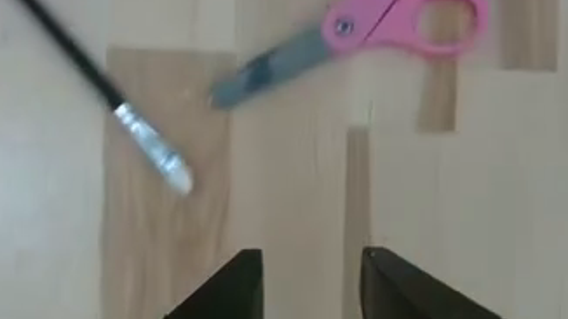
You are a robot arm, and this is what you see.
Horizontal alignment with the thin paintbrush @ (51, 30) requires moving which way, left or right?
left
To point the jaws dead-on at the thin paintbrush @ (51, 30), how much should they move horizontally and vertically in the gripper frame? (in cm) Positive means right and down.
[-8.8, -3.6]
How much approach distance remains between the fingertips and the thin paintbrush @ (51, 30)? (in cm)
11.0
